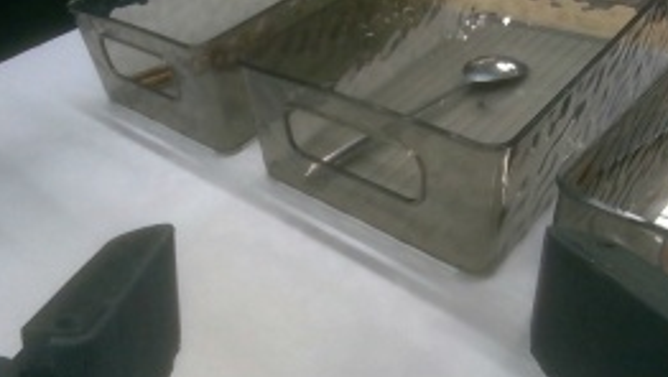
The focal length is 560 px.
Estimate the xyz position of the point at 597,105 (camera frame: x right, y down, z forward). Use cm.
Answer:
(13.0, -4.1, 28.3)

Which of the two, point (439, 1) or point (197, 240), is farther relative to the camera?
point (439, 1)

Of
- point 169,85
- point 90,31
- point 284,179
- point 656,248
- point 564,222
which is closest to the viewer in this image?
point 656,248

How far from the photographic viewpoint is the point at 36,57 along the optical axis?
50.4cm

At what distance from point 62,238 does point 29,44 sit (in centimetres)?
41.9

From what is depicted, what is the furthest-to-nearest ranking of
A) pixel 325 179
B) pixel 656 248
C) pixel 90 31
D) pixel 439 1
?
pixel 439 1, pixel 90 31, pixel 325 179, pixel 656 248

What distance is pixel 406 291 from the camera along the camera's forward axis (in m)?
0.260

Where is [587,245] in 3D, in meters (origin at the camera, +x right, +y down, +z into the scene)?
(0.039, 0.009, 0.088)

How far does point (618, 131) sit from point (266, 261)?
0.168 metres

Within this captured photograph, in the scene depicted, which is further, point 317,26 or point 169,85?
point 169,85

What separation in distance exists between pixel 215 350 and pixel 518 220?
150 millimetres

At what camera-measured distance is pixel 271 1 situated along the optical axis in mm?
536

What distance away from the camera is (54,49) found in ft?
1.673

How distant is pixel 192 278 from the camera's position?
279mm

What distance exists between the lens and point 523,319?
242 millimetres

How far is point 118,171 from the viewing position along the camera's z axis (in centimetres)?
35.7

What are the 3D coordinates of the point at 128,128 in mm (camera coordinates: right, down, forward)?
(-148, -43, 394)

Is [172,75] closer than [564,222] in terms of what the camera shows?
No

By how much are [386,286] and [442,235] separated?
1.41 inches

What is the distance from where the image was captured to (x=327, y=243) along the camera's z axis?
0.289 metres

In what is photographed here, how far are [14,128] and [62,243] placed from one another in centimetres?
15.4

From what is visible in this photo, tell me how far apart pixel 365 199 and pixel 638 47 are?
0.165 m

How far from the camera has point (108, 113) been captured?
414mm
